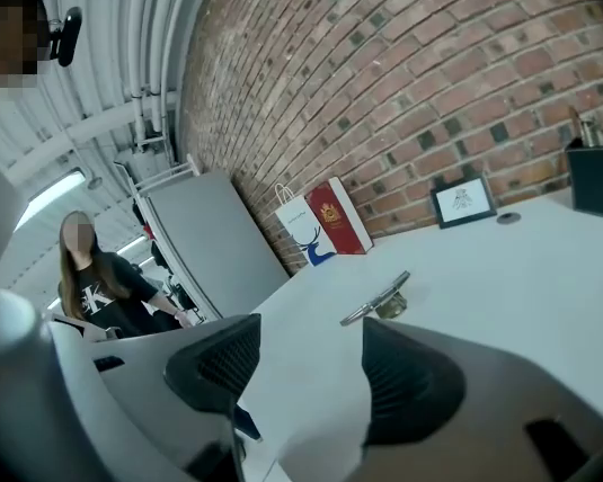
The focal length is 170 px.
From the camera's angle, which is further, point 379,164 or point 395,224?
point 395,224

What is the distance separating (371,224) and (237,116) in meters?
0.868

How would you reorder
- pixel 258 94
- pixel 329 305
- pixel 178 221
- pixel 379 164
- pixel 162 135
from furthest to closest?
pixel 162 135
pixel 178 221
pixel 258 94
pixel 379 164
pixel 329 305

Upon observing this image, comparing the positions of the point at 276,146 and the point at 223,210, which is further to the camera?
the point at 223,210

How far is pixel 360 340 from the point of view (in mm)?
249

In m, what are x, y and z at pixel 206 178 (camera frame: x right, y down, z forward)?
(-0.583, -0.381, 0.936)

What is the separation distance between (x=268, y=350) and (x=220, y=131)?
3.989 ft

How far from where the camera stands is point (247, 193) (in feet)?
3.543

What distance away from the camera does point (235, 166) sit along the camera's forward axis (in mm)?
1026

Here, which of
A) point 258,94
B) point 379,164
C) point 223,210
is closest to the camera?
point 379,164

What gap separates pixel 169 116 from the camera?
1406 mm

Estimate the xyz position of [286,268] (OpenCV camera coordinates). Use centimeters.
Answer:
(-11.0, 20.7, 125.7)

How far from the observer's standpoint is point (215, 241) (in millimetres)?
903

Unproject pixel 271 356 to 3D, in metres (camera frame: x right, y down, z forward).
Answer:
(-0.068, 0.253, 0.331)

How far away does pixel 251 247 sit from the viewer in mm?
1027

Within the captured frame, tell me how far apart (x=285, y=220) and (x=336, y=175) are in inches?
10.11

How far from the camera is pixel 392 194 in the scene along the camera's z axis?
475mm

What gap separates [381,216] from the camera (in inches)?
21.34

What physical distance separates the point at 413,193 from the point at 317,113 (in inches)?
15.96

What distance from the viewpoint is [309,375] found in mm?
237

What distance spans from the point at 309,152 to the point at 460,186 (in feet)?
1.662

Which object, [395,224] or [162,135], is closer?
[395,224]

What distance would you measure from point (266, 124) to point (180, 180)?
1.217 m
